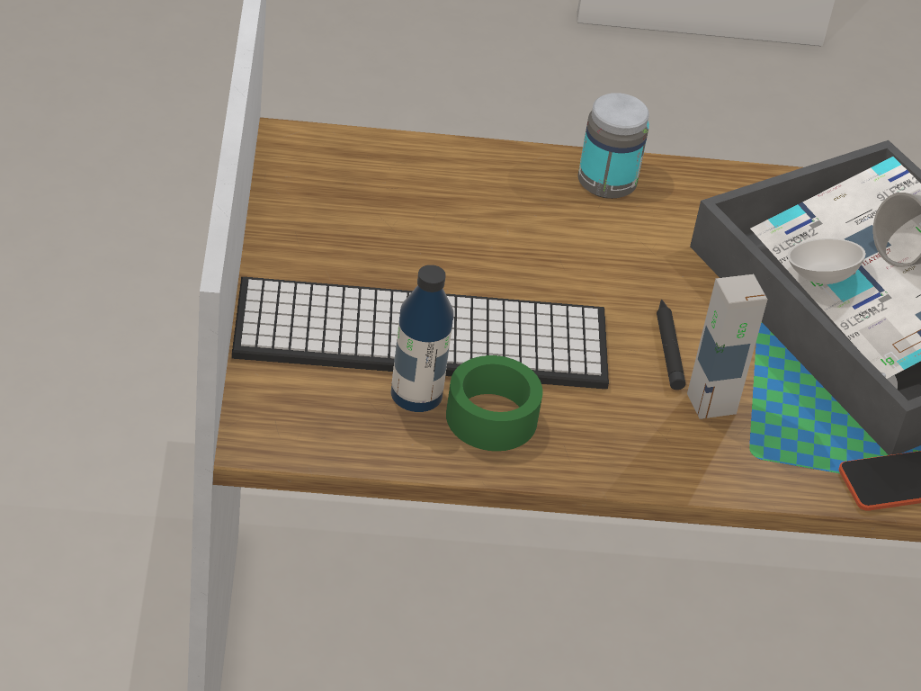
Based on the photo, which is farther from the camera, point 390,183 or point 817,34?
point 817,34

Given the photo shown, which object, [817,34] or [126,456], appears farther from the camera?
[817,34]

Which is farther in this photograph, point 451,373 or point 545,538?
point 545,538

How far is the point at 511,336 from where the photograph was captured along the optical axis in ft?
8.33

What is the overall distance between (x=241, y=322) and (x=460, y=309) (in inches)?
10.16

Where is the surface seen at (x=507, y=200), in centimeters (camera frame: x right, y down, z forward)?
(6.0, -18.3, 274.7)

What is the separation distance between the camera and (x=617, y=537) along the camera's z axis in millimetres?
3478

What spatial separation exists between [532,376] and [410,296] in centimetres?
17.7

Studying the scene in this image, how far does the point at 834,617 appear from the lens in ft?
11.17

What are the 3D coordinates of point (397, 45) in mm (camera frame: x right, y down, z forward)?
(-128, -604, 4384)

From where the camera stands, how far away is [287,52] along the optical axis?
432.7 cm

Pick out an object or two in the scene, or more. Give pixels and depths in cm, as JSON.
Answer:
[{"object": "keyboard", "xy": [372, 330], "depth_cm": 252.7}, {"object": "bowl", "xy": [827, 259], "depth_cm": 263.9}]

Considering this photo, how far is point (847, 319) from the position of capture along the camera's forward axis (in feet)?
8.46

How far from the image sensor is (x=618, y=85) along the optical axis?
14.321 feet

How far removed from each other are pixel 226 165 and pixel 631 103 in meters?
0.62

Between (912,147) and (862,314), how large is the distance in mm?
1824

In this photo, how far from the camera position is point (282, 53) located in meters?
4.32

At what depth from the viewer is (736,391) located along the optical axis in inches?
97.65
